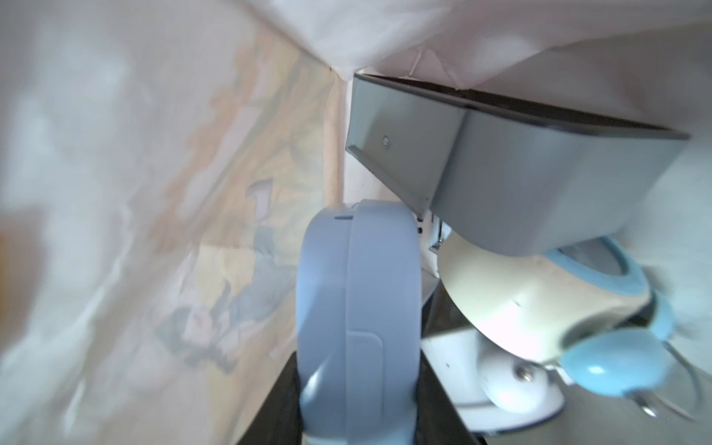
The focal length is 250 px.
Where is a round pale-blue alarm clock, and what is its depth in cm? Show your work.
Location: (358, 293)
Edge pixels: (296, 322), (421, 322)
Apparent size = 421 - 296 = 125 px
True size ~ 3.6 cm
Distance = focal length * true size / apparent size = 250 * 3.6 / 125 = 7.2 cm
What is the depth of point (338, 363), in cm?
7.0
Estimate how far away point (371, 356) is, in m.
0.070
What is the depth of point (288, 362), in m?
0.086
